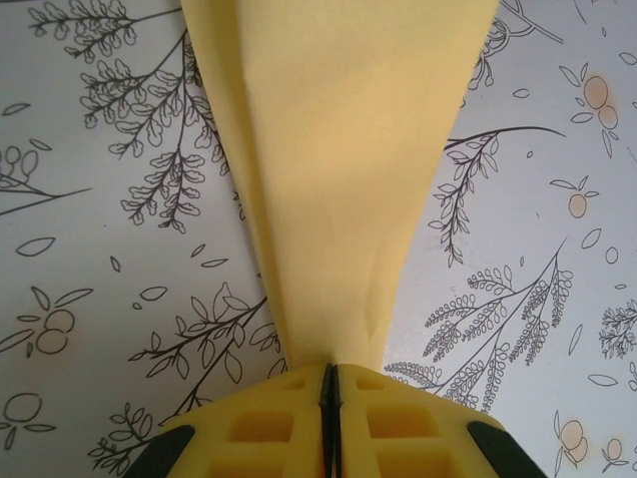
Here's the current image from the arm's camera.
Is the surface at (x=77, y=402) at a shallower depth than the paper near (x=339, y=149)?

Yes.

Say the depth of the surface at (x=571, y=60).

Along the camera's viewing axis, the surface at (x=571, y=60) is 0.13m out.

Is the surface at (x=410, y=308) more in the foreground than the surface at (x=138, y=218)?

No.

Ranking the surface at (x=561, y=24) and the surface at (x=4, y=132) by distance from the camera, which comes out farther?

Of the surface at (x=561, y=24) and the surface at (x=4, y=132), the more distant from the viewpoint is the surface at (x=561, y=24).

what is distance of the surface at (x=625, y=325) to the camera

The surface at (x=625, y=325) has a depth from the camera of 0.13m.

